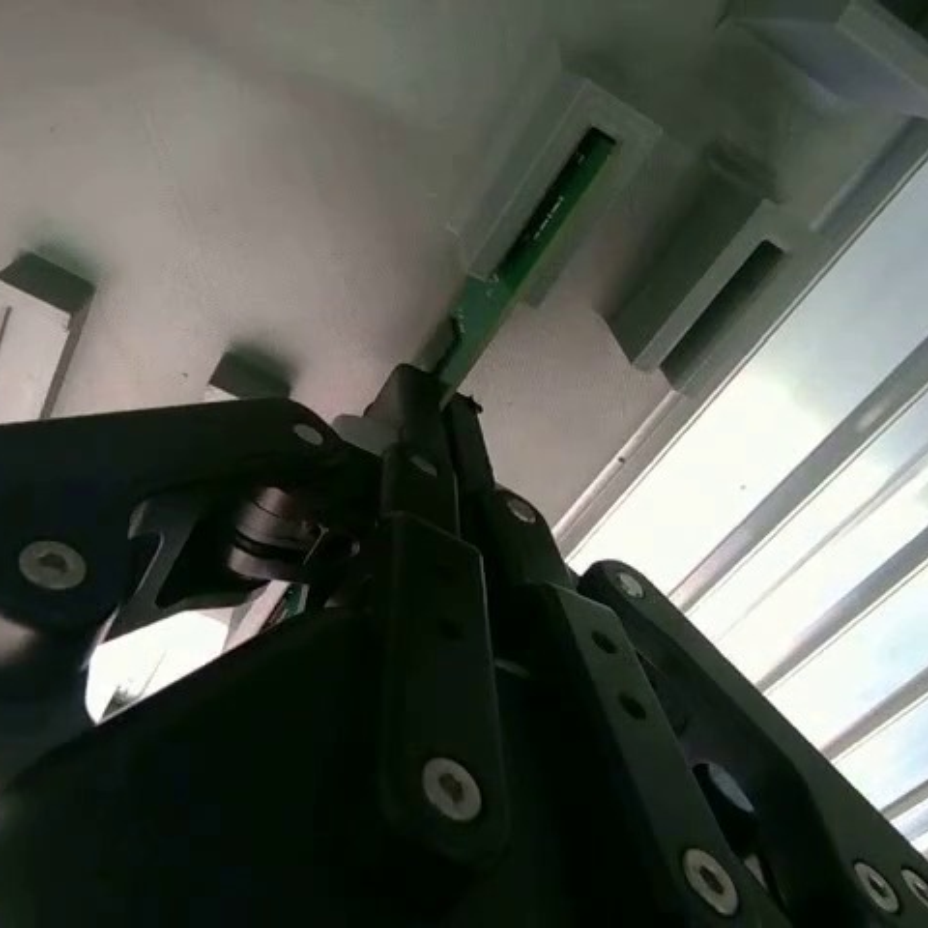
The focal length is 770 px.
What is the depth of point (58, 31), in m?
0.136
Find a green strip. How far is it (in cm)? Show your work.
Location: (484, 304)
Edges: (434, 372), (603, 134)
Size in the image = sqrt((603 - 434)^2 + (372 - 134)^2) = 292 px
Actual size ≈ 5.8 cm
Distance = focal length * actual size / size in the image = 770 * 5.8 / 292 = 15.3 cm
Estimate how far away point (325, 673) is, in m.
0.080
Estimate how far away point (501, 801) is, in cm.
6.7
